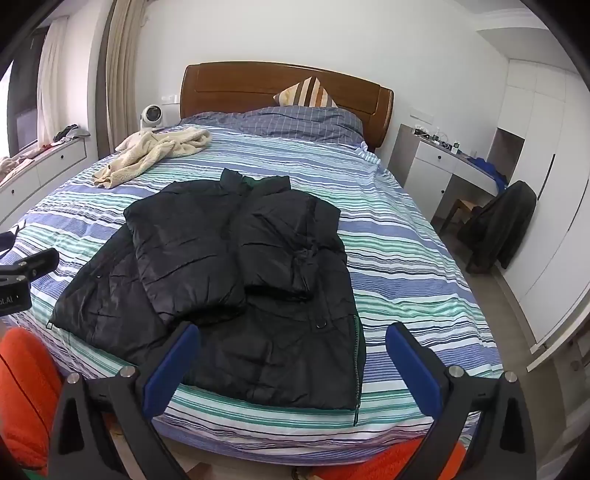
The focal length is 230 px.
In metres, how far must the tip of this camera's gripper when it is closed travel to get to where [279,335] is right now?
0.16

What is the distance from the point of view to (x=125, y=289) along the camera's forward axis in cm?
28.3

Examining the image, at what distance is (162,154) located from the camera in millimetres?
781

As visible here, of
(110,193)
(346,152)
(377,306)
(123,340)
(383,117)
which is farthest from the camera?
(383,117)

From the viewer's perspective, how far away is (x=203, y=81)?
1.44 m

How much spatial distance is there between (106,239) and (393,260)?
68.9 centimetres

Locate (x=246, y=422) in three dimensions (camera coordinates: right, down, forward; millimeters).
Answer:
(-52, 201, 219)

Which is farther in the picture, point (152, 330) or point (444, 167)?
point (444, 167)

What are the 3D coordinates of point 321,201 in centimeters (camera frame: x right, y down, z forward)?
(9.0, -15.3, 62.3)

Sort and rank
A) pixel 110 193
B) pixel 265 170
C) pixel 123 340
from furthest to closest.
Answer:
1. pixel 265 170
2. pixel 110 193
3. pixel 123 340

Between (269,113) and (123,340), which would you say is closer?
(123,340)

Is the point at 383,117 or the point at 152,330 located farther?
the point at 383,117

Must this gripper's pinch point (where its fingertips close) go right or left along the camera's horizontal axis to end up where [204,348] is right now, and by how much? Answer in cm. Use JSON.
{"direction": "left", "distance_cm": 10.2}

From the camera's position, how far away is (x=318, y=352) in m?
0.26

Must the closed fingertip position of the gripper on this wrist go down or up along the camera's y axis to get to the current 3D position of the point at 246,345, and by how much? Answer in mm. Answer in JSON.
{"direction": "down", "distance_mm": 70}

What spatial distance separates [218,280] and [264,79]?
186.3cm

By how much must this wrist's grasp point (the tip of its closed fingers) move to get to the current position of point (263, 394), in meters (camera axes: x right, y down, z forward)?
(-0.030, 0.116, 0.089)

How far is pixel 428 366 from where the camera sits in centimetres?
7.1

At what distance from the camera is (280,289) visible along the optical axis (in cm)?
31.9

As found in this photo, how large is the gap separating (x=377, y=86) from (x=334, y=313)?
1980 mm

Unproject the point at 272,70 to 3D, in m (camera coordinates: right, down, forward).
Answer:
(-0.139, -1.495, 1.385)

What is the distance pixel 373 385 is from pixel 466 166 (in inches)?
78.71

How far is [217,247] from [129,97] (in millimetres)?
2535

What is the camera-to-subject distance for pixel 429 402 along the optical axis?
2.45 inches

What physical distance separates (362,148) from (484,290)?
141.1 centimetres

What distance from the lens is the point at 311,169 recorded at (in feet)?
2.98

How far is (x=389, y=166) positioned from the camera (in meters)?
1.88
